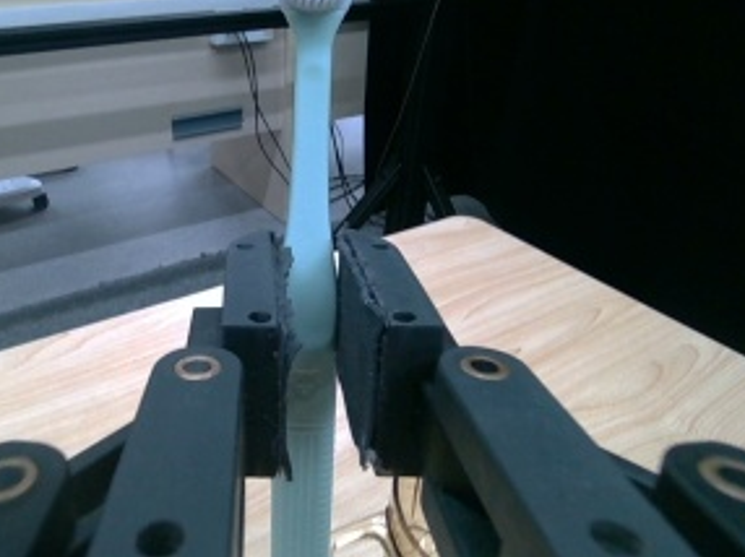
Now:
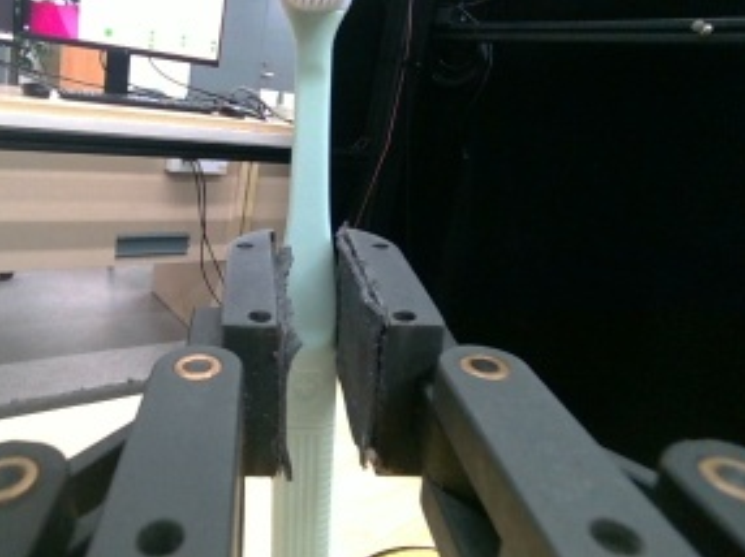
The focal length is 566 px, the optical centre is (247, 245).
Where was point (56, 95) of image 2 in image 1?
out of view
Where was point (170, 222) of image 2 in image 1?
[221, 97]
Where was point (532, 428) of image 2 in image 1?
on the gripper
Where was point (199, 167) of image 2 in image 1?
[244, 37]
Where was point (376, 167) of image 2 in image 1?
[431, 12]
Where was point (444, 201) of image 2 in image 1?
[508, 40]
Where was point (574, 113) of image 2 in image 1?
out of view
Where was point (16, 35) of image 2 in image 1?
out of view
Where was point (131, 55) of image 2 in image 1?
out of view
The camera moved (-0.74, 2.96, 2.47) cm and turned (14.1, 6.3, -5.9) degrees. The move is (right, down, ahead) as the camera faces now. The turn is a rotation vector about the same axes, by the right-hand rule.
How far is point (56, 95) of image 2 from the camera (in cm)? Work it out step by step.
Same point in image 1: out of view, so can't triangulate
Depth ≈ 148.1 cm
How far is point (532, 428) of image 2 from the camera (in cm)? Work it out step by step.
Same point in image 1: it moves with the camera, so can't triangulate
Depth ≈ 6.1 cm
